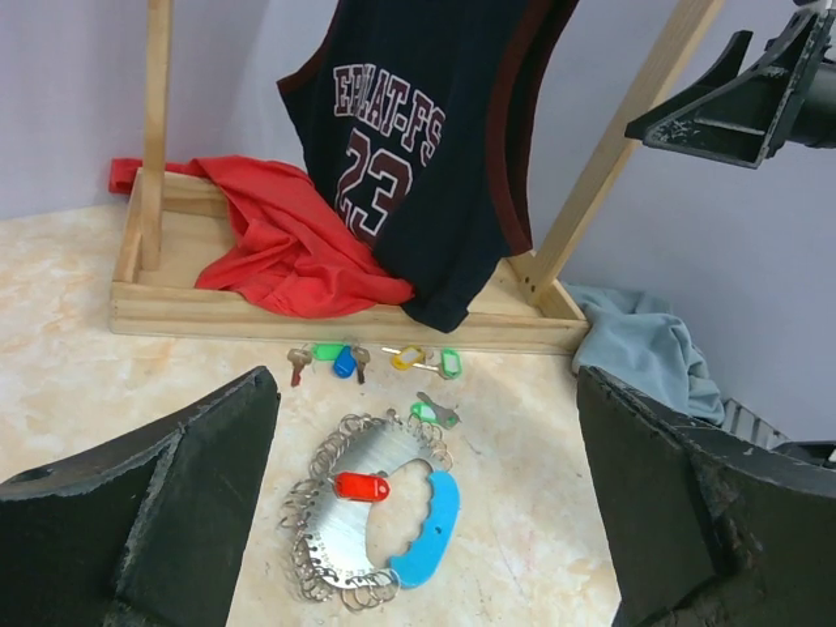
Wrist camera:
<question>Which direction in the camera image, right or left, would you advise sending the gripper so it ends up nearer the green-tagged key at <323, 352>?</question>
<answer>left</answer>
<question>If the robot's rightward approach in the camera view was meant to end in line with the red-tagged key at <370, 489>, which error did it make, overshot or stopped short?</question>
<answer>overshot</answer>
